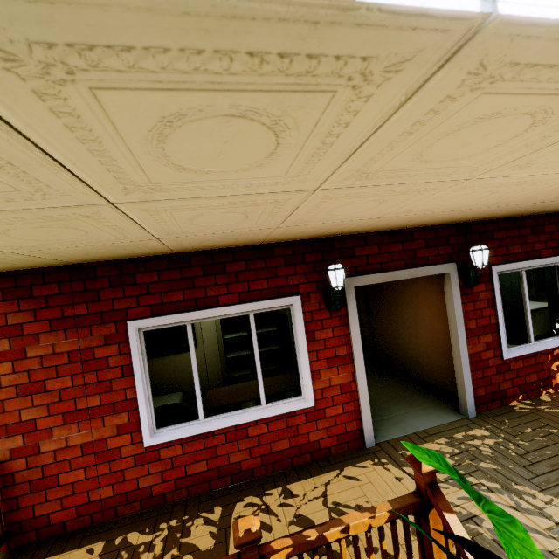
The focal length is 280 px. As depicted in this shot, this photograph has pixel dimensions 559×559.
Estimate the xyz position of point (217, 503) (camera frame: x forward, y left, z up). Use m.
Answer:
(3.06, 0.67, -2.45)

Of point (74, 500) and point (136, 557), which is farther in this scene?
point (74, 500)

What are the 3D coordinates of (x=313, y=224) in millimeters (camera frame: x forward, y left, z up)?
(2588, -311, 505)

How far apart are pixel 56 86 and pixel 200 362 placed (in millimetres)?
6033

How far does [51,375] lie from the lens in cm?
295

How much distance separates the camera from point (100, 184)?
1062 millimetres

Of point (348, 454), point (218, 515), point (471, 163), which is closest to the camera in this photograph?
point (471, 163)

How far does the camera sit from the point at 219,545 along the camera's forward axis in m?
2.56

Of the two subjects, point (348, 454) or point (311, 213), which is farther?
point (348, 454)

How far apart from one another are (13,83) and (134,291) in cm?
287

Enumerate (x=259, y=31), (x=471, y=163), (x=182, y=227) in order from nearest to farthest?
(x=259, y=31)
(x=471, y=163)
(x=182, y=227)

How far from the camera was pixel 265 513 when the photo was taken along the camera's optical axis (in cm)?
285

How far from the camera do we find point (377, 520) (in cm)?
160

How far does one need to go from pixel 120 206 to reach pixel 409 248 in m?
3.63

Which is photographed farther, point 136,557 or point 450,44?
point 136,557

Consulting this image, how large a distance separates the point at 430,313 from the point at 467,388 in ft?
4.21

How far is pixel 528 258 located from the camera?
435 centimetres

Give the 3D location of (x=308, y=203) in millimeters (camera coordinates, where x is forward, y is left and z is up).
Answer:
(1764, -185, 482)

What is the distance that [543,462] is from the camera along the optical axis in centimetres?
302

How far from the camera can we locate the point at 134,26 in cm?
46

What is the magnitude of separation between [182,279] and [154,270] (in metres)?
0.32

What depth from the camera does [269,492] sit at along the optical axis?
312 centimetres

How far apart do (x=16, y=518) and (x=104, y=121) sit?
4.21 meters
